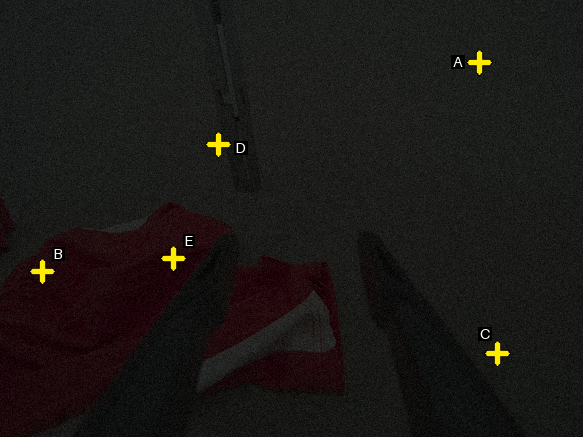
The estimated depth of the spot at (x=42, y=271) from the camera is 26.4 cm.
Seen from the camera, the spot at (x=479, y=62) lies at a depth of 62.7 cm.
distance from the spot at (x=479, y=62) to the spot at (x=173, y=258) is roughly 72.2 cm
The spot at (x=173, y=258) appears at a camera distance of 25.3 cm.
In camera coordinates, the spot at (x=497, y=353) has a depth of 21.3 cm.
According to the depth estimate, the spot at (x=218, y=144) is 76.4 cm from the camera.
